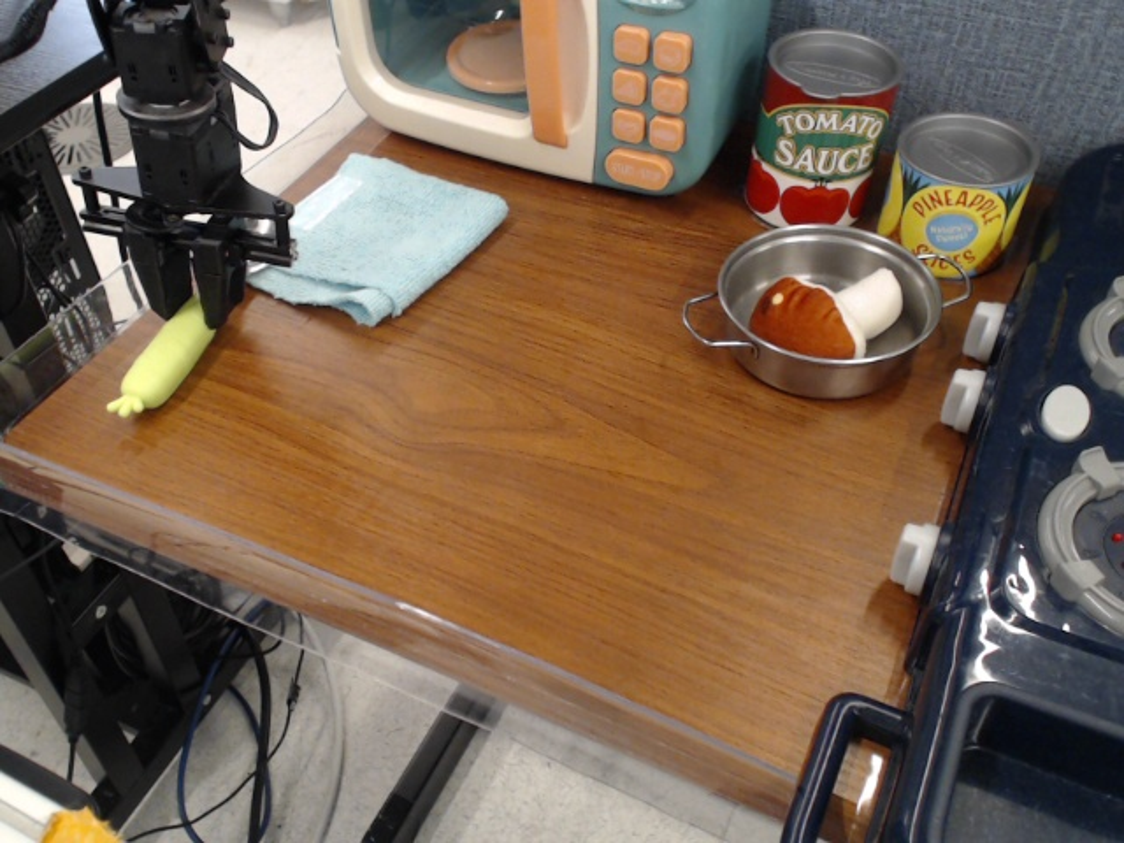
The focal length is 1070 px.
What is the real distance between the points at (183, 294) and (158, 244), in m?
0.041
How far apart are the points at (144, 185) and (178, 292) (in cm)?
6.5
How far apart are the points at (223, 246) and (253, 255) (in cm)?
1.5
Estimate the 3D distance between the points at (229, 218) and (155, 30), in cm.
9.0
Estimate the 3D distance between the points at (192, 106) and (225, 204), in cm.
4.7
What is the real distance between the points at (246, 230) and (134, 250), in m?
0.051
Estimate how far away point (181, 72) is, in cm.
43.3
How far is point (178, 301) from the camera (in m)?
0.520
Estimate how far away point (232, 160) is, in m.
0.493
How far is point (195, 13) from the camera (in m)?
0.419
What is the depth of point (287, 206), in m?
0.479
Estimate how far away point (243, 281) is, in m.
0.518
